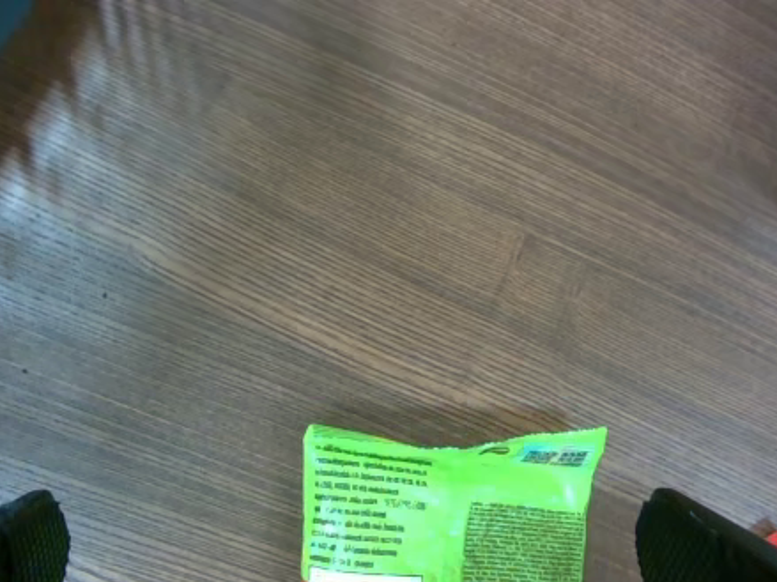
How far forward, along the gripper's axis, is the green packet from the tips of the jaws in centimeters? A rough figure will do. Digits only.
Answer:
11
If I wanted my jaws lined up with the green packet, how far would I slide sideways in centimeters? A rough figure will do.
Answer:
4 right
